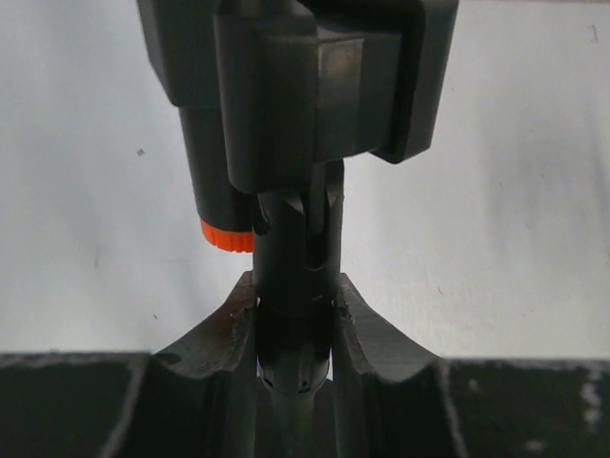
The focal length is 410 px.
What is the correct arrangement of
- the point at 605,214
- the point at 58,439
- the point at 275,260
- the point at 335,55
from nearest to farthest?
the point at 58,439
the point at 335,55
the point at 275,260
the point at 605,214

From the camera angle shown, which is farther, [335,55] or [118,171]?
[118,171]

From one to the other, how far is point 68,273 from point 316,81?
22.6 centimetres

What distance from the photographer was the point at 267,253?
0.334 ft

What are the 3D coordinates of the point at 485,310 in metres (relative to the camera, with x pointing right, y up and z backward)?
(0.124, -0.056, -0.280)

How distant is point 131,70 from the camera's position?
0.26 metres

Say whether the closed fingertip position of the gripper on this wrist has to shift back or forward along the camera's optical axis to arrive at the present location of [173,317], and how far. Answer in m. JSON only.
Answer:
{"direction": "forward", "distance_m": 0.099}

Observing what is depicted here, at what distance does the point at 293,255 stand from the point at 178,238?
0.555 feet

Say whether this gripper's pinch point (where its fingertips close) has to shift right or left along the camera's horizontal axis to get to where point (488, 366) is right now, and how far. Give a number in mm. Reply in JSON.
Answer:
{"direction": "right", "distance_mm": 17}

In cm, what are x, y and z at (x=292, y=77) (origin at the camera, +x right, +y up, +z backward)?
(-0.2, 2.6, -7.2)

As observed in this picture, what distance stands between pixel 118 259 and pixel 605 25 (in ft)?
1.28

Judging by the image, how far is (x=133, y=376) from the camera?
3.3cm

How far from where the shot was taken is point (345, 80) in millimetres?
77

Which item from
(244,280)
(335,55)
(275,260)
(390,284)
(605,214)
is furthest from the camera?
(605,214)

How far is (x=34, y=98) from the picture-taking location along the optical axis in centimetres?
24.5

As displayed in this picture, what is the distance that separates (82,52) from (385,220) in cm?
21.9

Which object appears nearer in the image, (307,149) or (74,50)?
(307,149)

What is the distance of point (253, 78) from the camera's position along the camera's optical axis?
7.1 centimetres

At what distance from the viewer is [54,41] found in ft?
0.82

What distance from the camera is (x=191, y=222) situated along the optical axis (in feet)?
0.83

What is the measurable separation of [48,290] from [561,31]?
1.301ft

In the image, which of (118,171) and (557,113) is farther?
(557,113)

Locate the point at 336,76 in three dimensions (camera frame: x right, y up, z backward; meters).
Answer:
(0.006, 0.028, -0.076)

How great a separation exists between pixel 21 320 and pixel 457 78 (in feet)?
1.05

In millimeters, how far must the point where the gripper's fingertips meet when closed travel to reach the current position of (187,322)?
128

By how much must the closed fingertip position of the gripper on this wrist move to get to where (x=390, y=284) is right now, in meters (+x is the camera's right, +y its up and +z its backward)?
(0.058, -0.018, -0.121)

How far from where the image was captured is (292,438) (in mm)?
128
